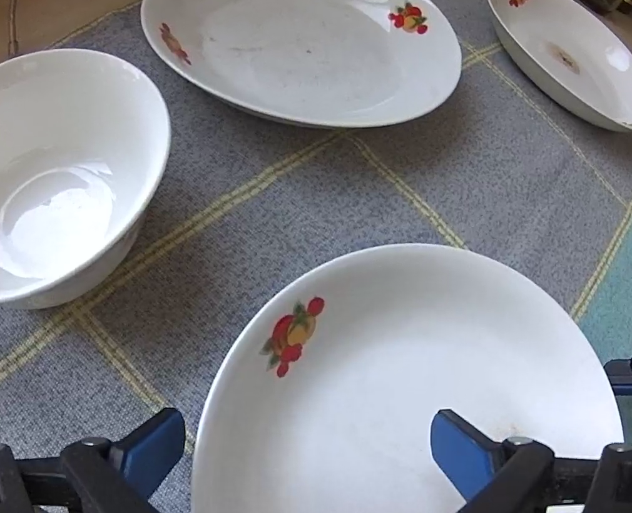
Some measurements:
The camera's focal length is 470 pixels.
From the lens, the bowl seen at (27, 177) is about 7 in away.
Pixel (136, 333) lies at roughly 7 in from the camera.
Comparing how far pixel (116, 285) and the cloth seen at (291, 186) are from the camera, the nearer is pixel (116, 285).
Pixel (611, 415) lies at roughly 7 in from the camera.
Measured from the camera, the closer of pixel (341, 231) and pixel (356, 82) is pixel (341, 231).
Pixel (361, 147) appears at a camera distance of 9 in.
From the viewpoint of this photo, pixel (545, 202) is 10 in away.
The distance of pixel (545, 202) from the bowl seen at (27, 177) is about 11 in.
